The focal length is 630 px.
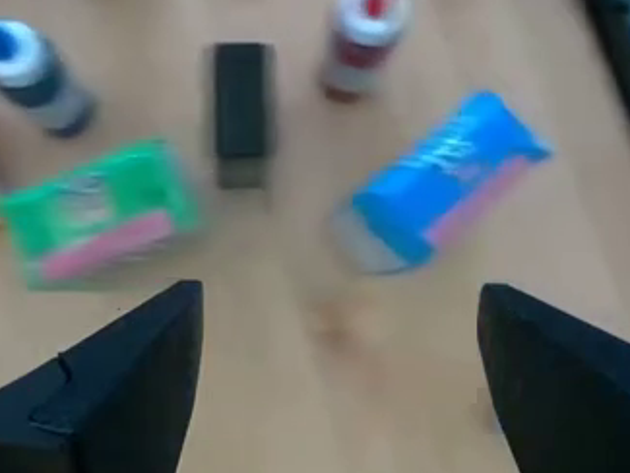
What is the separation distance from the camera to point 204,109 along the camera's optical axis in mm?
375

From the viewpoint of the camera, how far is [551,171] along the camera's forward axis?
394 millimetres

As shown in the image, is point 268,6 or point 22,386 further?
point 268,6

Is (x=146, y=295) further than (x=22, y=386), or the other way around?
(x=146, y=295)

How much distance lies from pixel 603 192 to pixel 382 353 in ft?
0.561

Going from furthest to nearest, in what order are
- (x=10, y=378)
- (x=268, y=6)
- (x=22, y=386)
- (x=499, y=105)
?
(x=268, y=6) → (x=10, y=378) → (x=499, y=105) → (x=22, y=386)

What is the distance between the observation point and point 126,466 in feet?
0.235

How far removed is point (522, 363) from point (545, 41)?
363 millimetres

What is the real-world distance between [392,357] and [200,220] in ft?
0.451

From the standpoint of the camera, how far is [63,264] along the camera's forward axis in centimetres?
23.8

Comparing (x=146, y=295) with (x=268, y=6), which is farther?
(x=268, y=6)

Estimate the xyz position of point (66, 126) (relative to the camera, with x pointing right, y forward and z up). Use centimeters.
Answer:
(-14.1, 34.6, 6.2)

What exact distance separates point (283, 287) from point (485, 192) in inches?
5.93

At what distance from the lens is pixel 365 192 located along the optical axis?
0.855 ft

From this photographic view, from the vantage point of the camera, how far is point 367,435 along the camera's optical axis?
36.5 centimetres

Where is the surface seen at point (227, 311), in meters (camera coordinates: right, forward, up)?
(-0.051, 0.364, -0.043)

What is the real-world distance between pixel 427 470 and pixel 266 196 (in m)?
0.181

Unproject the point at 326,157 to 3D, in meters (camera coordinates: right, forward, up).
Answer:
(0.007, 0.380, 0.048)

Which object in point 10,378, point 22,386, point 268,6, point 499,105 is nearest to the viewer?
point 22,386

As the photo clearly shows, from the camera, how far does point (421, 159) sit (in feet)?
0.830

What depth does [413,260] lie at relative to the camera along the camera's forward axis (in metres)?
0.263

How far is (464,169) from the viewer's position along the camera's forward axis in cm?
25.2

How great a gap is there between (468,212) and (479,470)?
0.185 m
